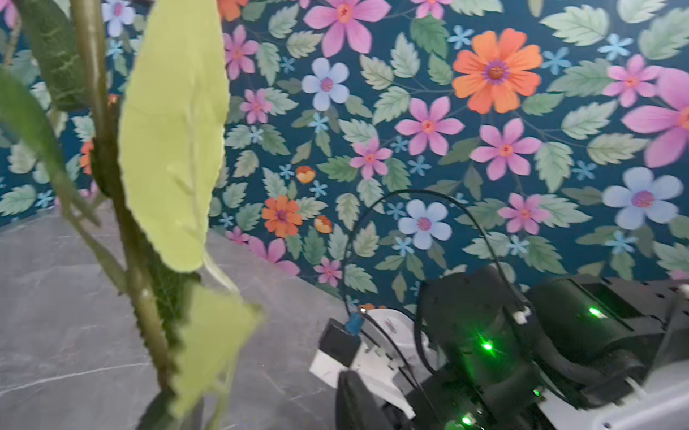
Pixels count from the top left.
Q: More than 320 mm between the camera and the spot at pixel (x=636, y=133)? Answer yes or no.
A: Yes
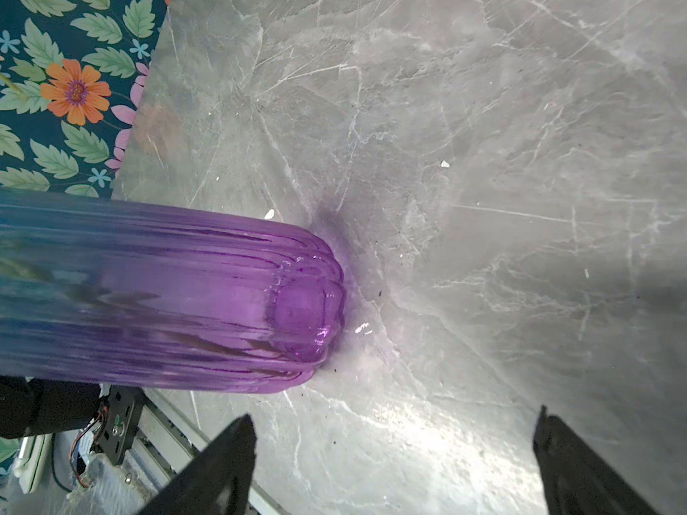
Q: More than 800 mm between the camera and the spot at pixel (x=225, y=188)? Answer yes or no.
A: No
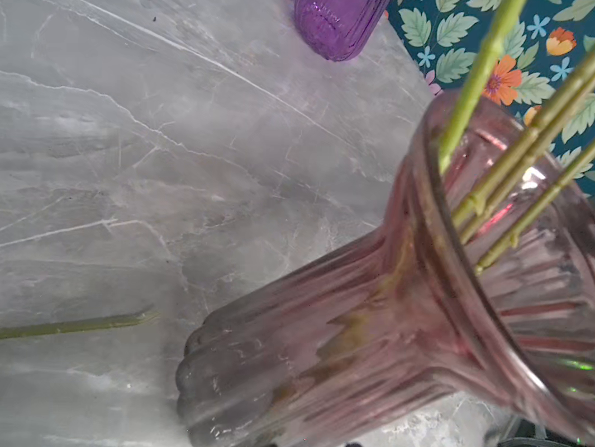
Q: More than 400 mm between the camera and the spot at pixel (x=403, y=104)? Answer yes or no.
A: Yes
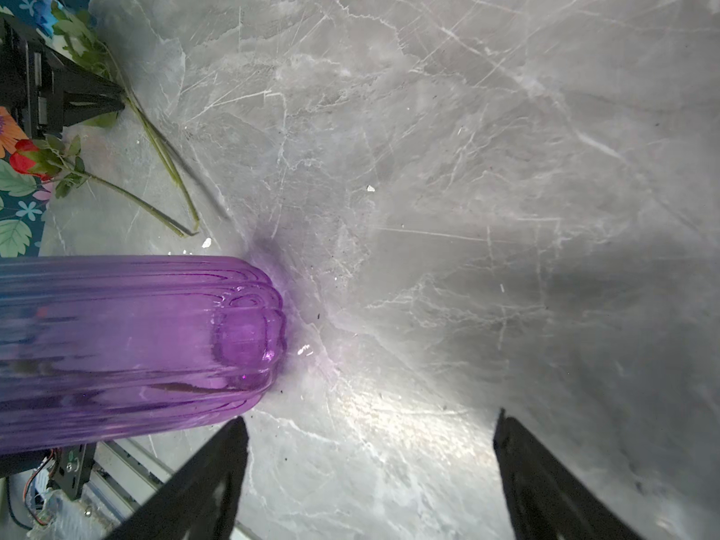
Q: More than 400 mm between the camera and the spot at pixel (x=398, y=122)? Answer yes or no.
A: No
